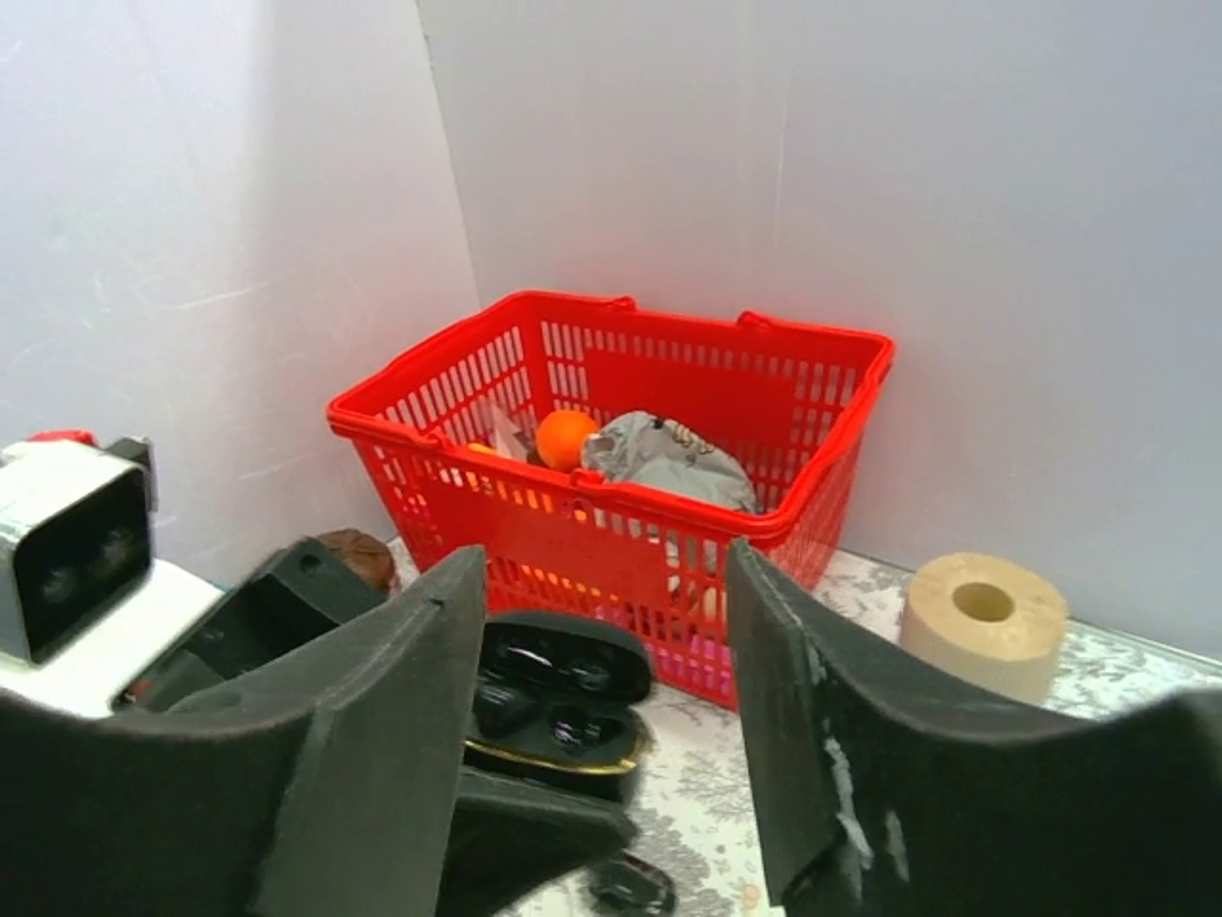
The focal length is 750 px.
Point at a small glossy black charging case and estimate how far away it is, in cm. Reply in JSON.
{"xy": [558, 725], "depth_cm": 19.5}
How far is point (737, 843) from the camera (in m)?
0.56
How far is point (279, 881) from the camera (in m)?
0.07
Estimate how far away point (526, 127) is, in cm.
81.9
